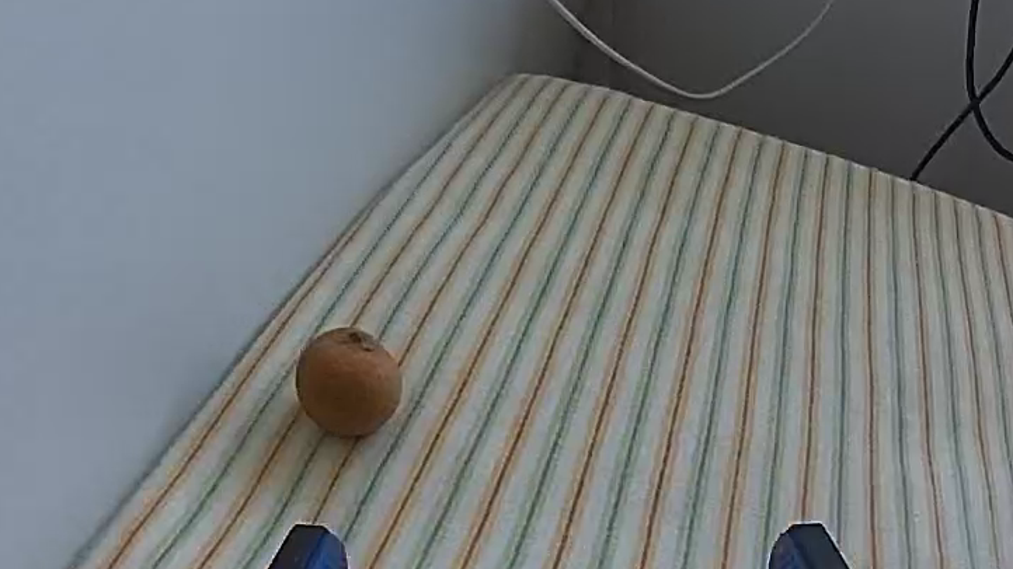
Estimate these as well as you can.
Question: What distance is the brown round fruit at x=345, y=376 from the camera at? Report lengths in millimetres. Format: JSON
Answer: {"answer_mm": 193}

